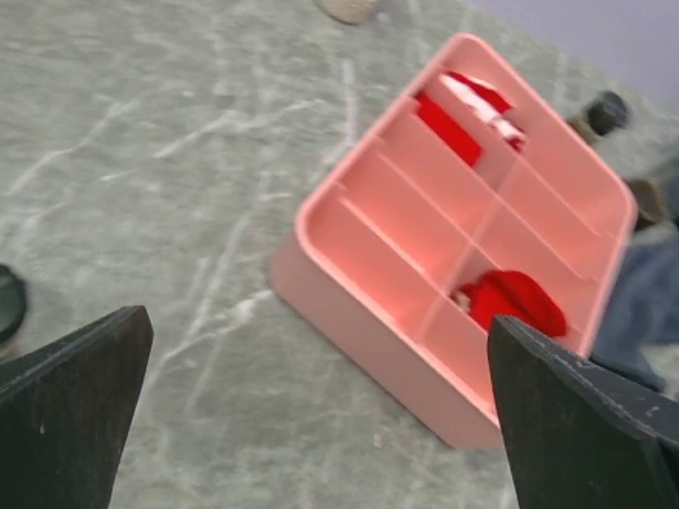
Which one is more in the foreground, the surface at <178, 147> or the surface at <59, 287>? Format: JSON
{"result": "surface at <59, 287>"}
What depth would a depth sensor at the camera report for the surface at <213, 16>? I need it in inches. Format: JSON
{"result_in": 20.6}
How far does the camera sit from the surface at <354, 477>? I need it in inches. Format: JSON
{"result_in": 16.7}
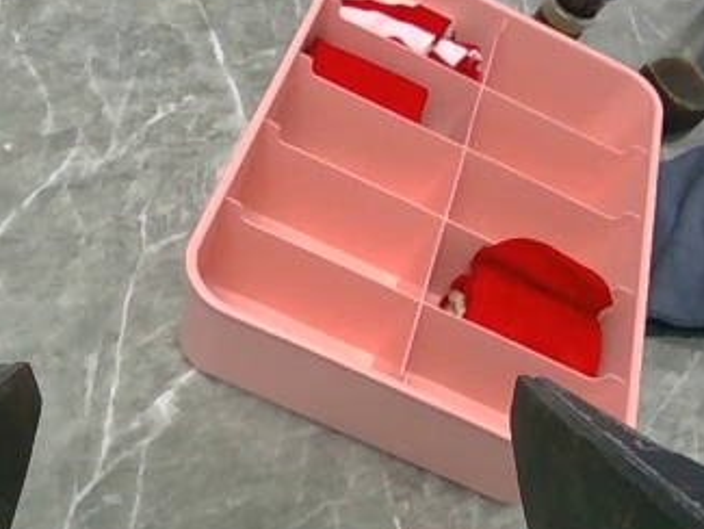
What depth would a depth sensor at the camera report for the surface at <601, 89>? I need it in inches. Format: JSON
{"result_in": 23.4}
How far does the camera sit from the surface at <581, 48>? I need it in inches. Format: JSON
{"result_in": 22.7}
